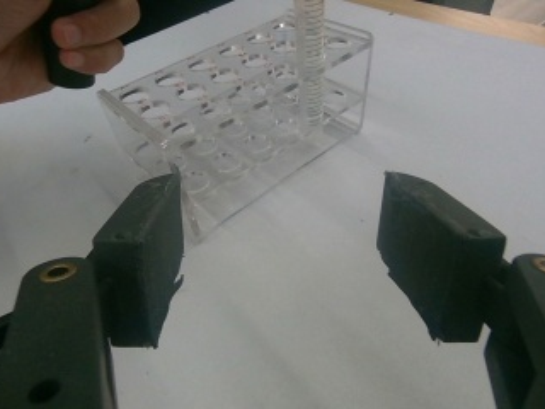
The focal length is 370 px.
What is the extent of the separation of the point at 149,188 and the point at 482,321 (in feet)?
0.272

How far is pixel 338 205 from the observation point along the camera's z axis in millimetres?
237

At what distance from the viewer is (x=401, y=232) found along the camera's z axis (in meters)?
0.095

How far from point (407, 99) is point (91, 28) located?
0.796 feet

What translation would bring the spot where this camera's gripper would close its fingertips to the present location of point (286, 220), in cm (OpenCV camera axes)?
(0.5, 0.4, 11.8)

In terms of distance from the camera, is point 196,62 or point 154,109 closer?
point 154,109

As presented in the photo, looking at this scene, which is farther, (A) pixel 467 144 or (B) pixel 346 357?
(A) pixel 467 144

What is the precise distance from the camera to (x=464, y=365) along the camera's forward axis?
166 mm

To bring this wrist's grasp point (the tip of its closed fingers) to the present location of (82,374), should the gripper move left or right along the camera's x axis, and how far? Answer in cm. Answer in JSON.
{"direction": "left", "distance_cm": 2.9}

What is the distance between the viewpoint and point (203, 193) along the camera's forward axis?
0.205 m

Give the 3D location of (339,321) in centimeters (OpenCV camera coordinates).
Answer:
(3.3, 5.7, 18.3)

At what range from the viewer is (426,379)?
16.3cm

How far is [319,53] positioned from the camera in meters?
0.218

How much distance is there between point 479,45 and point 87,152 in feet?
1.235

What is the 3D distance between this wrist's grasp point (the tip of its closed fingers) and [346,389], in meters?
0.093

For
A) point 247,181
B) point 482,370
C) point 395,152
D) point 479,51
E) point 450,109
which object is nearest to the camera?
point 482,370

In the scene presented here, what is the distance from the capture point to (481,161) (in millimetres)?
255

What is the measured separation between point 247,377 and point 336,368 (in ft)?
0.132

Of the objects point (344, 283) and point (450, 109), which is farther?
point (450, 109)

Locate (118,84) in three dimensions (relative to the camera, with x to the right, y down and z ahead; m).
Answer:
(-0.159, -0.124, 0.374)

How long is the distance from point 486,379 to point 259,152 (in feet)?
0.527

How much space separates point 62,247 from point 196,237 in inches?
3.52

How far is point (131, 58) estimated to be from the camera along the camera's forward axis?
413 mm

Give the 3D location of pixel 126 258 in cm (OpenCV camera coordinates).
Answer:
(-2.8, 1.0, 7.1)

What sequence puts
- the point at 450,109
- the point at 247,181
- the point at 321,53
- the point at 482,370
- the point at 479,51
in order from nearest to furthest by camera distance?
the point at 482,370 → the point at 321,53 → the point at 247,181 → the point at 450,109 → the point at 479,51

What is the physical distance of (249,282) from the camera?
202 mm

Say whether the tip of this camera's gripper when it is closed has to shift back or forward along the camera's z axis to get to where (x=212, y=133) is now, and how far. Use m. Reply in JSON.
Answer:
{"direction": "forward", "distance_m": 0.074}
